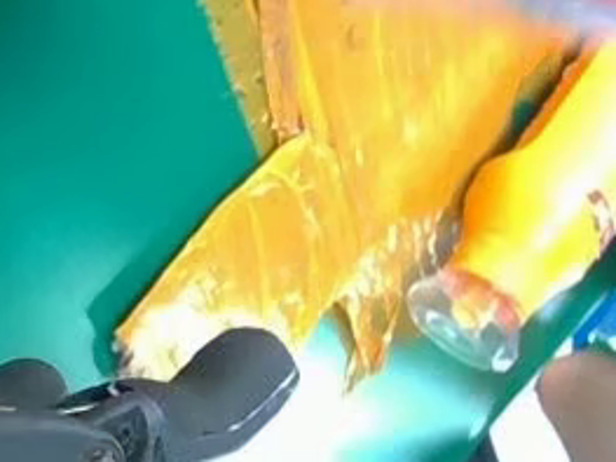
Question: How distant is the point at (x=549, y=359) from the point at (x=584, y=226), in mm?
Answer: 302mm.

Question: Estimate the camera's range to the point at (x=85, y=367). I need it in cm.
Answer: 40.6cm.

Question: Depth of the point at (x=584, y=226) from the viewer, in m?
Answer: 0.574m.

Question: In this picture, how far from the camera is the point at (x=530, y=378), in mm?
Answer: 847mm.

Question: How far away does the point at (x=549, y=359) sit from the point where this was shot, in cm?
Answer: 85.7cm.

